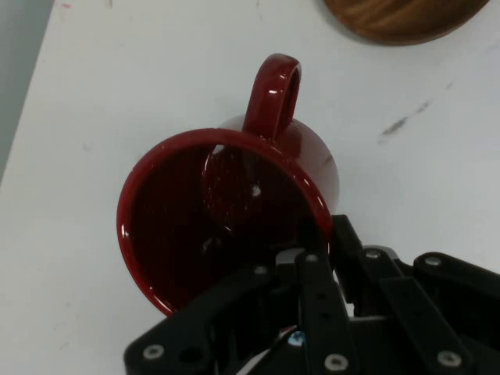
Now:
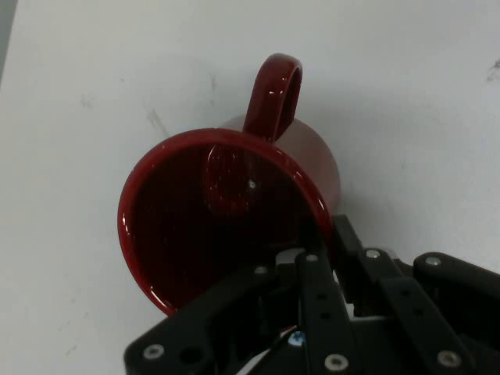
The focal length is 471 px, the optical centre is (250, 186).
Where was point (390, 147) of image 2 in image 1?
hidden
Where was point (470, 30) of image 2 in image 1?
[367, 109]
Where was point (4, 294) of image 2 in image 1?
[8, 298]
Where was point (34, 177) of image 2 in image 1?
[42, 203]
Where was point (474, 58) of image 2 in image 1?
[369, 128]
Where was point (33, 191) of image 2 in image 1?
[40, 213]
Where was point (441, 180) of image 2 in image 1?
[347, 211]
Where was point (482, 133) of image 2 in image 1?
[374, 180]
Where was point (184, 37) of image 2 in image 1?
[169, 101]
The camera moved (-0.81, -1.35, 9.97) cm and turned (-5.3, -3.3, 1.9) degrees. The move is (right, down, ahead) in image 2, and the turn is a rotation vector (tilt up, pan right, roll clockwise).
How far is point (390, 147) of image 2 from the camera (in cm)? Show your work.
Match in image 1: hidden, so can't triangulate
Depth ~ 26.5 cm
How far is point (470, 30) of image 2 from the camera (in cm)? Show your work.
Match in image 1: (367, 109)
Lens distortion: small
Without the rotation = (367, 109) rotated by (5.3, 3.3, -1.9) degrees = (396, 57)
Disparity in x = 396 - 470 = -74 px
Pixels from centre = 396 - 250 = 146 px
Depth = (focal length * move right - pixels from centre * move ahead) / disparity = (471 * (-0.81) - 146 * 9.97) / (-74) = (-381.51 - 1455.62) / (-74) = -1837.13 / (-74) = 24.8 cm
